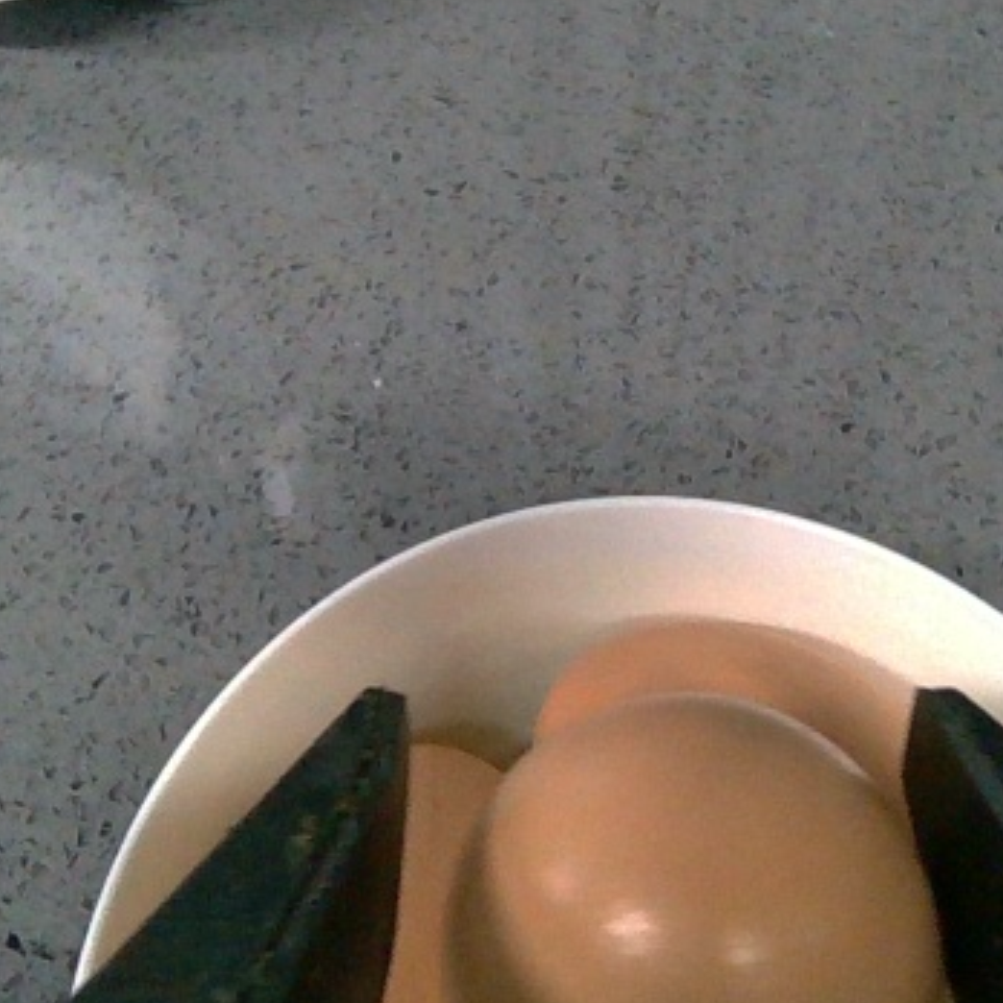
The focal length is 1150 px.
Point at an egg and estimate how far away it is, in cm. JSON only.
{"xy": [693, 938], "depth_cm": 7.9}
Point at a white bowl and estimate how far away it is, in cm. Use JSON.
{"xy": [468, 621], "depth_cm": 14.1}
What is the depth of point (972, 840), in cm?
8.6
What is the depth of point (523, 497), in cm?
20.2
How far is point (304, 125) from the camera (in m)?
0.267
